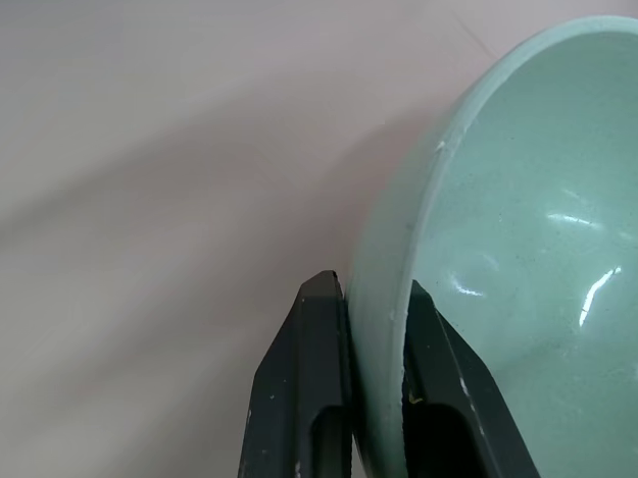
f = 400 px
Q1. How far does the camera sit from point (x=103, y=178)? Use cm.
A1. Around 11.6 centimetres

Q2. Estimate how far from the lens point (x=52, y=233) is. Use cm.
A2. Around 10.7 centimetres

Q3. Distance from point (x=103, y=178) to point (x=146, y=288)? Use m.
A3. Around 0.035 metres

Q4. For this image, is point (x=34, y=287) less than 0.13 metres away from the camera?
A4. Yes

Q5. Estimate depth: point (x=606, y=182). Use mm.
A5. Around 130 millimetres

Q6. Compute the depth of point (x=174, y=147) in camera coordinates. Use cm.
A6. Around 12.6 centimetres

